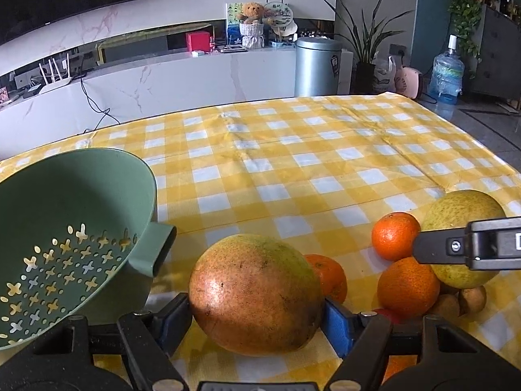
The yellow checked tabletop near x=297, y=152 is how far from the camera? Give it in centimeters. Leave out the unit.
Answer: 38.0
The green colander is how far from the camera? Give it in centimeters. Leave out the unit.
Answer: 24.3
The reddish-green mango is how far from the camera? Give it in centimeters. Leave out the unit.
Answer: 12.1
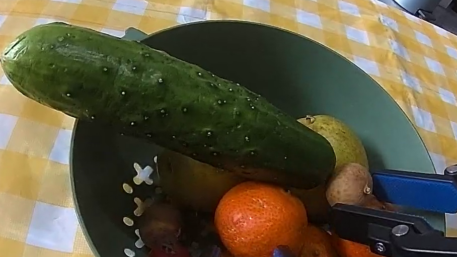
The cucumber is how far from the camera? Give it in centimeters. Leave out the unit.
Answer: 14.0
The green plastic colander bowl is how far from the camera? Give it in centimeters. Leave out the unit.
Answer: 24.2
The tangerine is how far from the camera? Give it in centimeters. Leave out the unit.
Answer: 16.9
